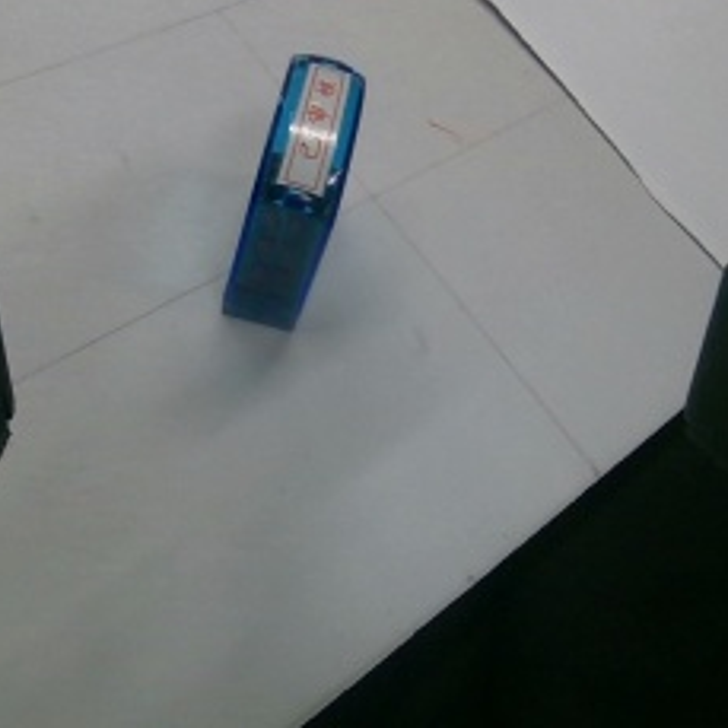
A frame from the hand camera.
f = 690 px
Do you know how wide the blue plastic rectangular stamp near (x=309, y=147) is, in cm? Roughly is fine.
2 cm
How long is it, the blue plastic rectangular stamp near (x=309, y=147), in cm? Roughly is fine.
7 cm
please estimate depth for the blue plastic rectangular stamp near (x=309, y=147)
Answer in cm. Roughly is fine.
15 cm
